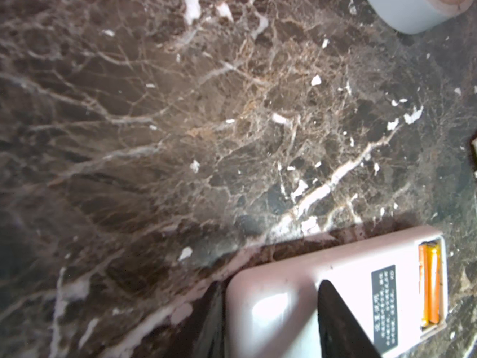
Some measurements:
Question: Is the white tape roll still farther away than 60 millimeters along the line the tool tip is pointing?
Answer: Yes.

Question: You're looking through the wrist camera. How would you move to aim straight at the white tape roll? Give it in millimetres. Positive means left and up.
Answer: [-83, +95]

